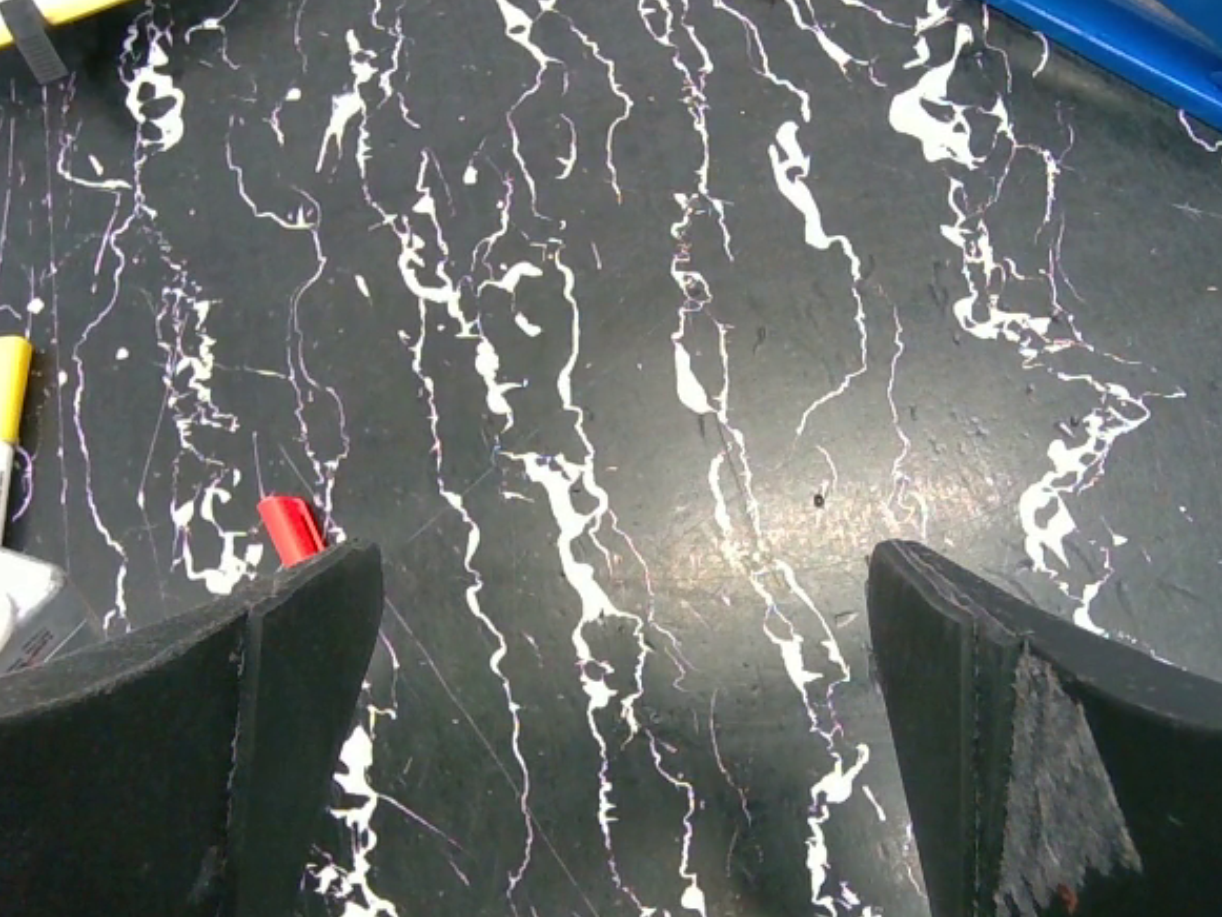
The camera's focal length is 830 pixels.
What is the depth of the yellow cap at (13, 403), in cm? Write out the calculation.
True span ~ 4.2 cm
Edges: (13, 337), (13, 442)
Apparent span = 442 - 337 = 105 px
Distance from the camera = focal length * true span / apparent span = 830 * 4.2 / 105 = 33.2 cm
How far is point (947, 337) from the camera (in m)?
0.280
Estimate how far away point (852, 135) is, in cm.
30.0
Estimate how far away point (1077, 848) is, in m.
0.077
